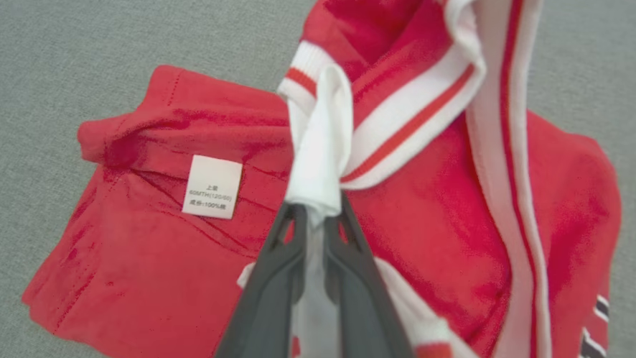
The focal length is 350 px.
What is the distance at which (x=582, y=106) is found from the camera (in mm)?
211

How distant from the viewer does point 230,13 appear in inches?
10.15

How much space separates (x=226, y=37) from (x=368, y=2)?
157 millimetres

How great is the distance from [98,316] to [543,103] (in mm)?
271

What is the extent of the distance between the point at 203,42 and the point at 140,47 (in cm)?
4.5

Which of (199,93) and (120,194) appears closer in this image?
(120,194)

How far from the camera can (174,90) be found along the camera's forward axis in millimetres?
204

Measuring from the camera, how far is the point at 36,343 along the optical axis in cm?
17.9

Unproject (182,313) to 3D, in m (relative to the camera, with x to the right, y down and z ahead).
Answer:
(-0.064, 0.064, 0.167)

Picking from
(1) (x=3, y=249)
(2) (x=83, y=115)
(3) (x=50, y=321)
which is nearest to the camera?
(3) (x=50, y=321)

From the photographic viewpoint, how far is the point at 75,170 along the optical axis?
0.688 ft

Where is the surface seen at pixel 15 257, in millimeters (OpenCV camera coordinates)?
(-170, 44, 194)

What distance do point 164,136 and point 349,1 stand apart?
0.12 metres

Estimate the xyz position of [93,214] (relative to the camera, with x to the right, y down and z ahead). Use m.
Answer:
(-0.119, 0.019, 0.186)

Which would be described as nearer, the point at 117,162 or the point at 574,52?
the point at 117,162

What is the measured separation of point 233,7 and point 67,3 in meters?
0.14

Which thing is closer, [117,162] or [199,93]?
[117,162]

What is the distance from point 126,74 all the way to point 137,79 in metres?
0.01

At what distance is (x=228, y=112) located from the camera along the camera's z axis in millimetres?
188

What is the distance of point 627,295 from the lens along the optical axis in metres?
0.17

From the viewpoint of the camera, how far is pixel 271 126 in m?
0.18

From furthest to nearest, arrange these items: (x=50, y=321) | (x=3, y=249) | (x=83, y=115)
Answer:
(x=83, y=115)
(x=3, y=249)
(x=50, y=321)

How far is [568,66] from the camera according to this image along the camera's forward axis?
22.6 centimetres
